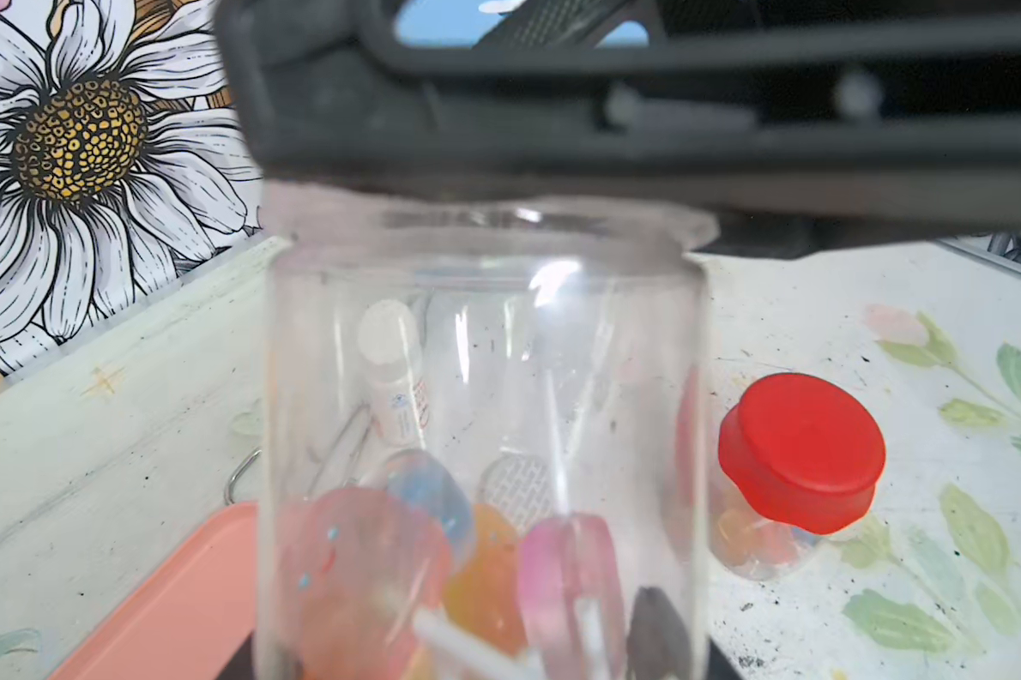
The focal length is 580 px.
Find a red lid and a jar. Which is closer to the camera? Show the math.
Red lid: pixel (802, 444), depth ≈ 27.3 cm
Jar: pixel (437, 373), depth ≈ 5.8 cm
Depths: 5.8 < 27.3
Closer to the camera: jar
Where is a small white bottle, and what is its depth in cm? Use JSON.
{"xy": [390, 348], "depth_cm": 5.9}
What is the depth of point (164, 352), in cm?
47.7
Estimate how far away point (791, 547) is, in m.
0.304
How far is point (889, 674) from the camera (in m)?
0.296
